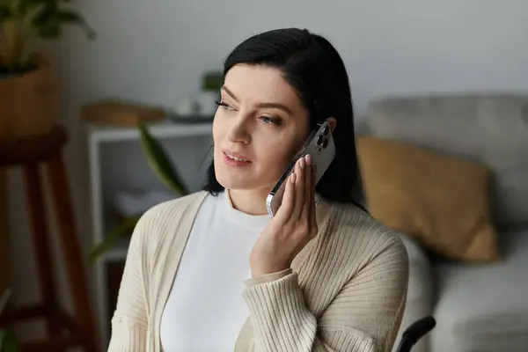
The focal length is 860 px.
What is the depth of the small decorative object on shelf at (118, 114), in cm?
265.6
